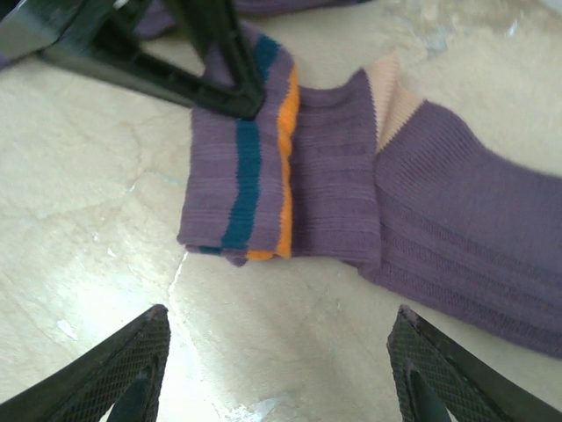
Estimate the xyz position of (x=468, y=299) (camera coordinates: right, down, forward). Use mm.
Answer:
(85, 40, 153)

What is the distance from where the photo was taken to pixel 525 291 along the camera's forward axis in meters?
0.154

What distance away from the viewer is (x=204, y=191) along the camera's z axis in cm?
13.8

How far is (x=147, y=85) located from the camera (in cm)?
11.0

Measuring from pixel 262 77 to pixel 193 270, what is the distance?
94 mm

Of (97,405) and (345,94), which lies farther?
(345,94)

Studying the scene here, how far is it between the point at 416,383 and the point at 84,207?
6.63 inches

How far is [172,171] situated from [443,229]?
0.447ft

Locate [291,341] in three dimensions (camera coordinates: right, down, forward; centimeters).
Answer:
(0.6, 6.0, 15.7)

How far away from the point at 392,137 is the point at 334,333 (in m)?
0.096

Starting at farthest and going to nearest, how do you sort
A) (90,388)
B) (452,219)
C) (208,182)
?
(452,219)
(208,182)
(90,388)

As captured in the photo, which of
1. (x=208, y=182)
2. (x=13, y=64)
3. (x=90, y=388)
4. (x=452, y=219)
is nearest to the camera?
(x=90, y=388)

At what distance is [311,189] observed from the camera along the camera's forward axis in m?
0.163

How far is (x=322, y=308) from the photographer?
0.160 m

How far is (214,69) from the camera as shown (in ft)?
0.451

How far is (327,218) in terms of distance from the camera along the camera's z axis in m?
0.157

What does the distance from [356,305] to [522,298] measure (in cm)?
7.3

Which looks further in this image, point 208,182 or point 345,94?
point 345,94

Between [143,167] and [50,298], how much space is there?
0.077 metres

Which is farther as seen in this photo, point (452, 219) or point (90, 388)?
point (452, 219)

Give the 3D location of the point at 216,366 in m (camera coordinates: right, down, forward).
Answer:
(-0.028, 0.071, 0.155)

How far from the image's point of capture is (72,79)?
0.196 metres

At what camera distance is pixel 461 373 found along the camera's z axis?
0.205 feet
